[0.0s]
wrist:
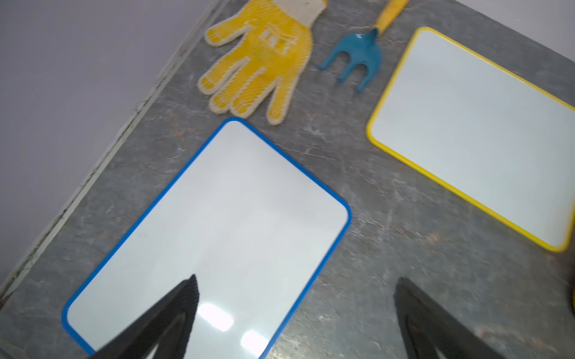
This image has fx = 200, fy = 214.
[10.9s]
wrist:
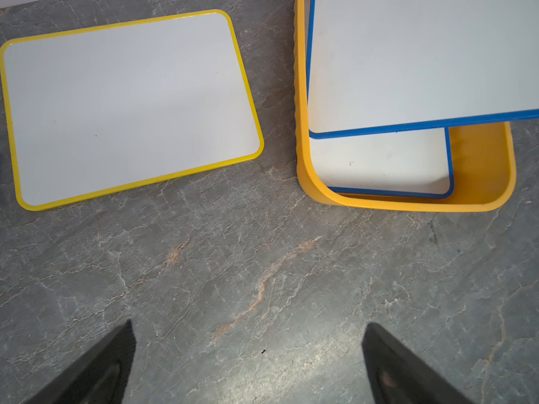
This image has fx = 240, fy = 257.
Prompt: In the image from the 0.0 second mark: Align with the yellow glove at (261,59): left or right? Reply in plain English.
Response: My answer: left.

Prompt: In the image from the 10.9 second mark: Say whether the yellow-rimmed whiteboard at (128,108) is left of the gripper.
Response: Yes.

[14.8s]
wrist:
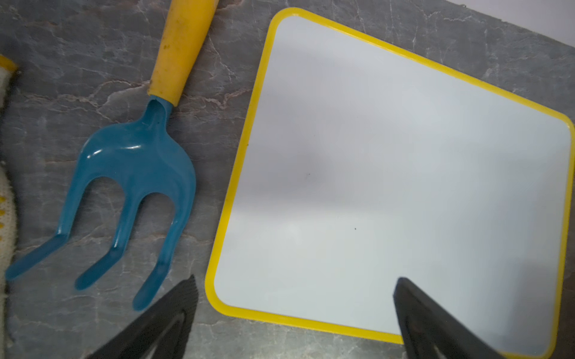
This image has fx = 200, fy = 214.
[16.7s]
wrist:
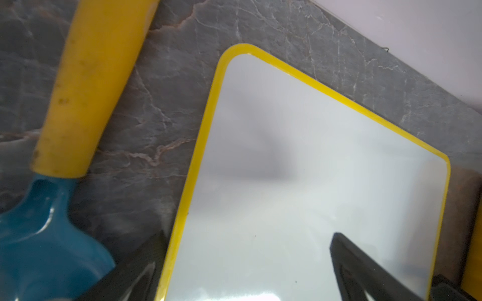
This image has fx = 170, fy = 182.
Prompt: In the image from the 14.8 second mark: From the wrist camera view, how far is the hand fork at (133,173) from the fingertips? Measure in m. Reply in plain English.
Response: Around 0.116 meters, I'd say.

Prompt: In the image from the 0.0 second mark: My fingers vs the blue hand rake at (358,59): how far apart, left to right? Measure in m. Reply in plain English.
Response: Roughly 0.102 meters right.

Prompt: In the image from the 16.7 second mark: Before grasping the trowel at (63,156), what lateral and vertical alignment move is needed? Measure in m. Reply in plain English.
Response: Move the gripper 0.075 meters left and 0.053 meters up.

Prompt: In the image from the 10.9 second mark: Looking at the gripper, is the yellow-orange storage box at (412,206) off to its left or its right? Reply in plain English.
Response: Right, no doubt.

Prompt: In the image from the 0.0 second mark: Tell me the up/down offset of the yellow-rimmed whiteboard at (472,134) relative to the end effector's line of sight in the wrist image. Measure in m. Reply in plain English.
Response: 0.008 meters up in the wrist view.

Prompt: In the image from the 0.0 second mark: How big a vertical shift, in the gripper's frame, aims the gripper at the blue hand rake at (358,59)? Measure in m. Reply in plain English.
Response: 0.098 meters up in the wrist view.

